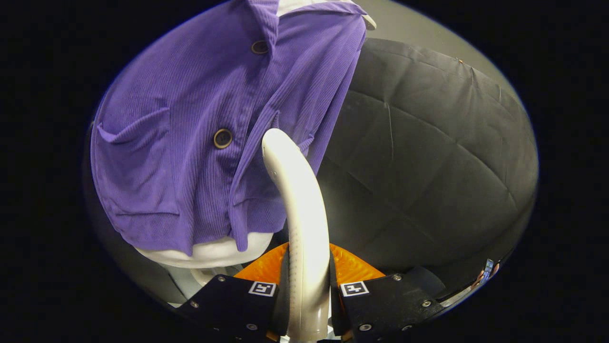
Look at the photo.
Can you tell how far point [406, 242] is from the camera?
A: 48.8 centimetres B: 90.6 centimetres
A
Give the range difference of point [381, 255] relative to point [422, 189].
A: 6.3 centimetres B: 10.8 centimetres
B
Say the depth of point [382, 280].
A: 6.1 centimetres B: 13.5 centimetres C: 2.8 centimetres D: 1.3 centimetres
A
